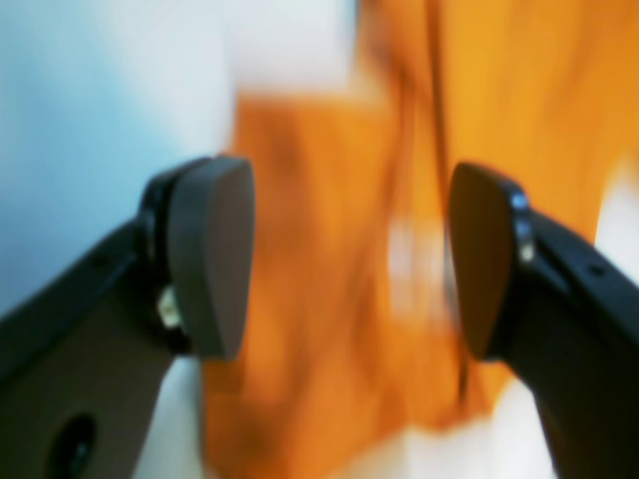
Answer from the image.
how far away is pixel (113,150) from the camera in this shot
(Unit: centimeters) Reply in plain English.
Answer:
Its depth is about 21.5 cm.
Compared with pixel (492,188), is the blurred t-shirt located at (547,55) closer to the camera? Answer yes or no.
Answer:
No
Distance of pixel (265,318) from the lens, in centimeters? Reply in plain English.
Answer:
21.1 cm or so.
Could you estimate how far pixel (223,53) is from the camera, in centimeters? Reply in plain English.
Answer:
It's about 21.6 cm away.
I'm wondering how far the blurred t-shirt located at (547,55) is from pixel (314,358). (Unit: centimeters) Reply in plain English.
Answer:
About 18.2 cm apart.
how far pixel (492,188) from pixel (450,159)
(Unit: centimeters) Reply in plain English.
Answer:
The distance is about 12.7 cm.
